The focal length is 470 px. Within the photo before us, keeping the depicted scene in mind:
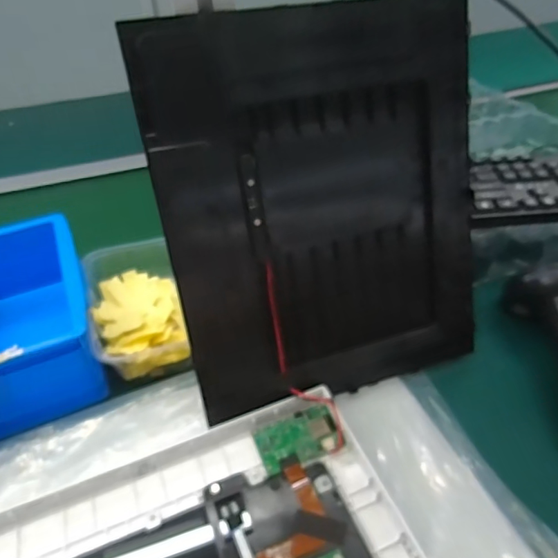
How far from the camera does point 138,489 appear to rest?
0.34 meters

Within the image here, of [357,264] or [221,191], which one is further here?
[357,264]

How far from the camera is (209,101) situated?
29.7 cm

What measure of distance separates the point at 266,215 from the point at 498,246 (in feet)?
1.05

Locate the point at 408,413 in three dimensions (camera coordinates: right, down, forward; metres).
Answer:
(0.106, 0.109, 0.385)

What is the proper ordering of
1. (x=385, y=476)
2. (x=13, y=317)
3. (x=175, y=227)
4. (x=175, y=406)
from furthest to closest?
(x=13, y=317)
(x=175, y=406)
(x=385, y=476)
(x=175, y=227)

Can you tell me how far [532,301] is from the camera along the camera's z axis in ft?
1.42

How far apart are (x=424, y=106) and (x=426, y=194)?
6.6 cm

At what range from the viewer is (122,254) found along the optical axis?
1.676 feet

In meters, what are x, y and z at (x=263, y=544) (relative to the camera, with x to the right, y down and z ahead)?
(-0.010, 0.171, 0.306)

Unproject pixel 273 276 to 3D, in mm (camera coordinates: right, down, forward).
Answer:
(-4, -2, 346)

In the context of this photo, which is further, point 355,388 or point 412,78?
point 355,388

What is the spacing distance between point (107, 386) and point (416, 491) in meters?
0.27

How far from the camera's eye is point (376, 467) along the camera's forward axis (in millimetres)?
348

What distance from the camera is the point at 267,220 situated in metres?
0.33

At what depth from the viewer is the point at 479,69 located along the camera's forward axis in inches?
29.80

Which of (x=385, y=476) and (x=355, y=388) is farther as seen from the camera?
(x=355, y=388)

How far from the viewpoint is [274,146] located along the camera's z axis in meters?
0.32

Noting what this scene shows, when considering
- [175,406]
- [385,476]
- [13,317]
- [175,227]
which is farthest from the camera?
[13,317]

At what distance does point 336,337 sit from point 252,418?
92 millimetres

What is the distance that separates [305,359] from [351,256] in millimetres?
89

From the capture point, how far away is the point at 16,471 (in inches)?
13.88

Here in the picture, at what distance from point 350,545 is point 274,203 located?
0.757 ft
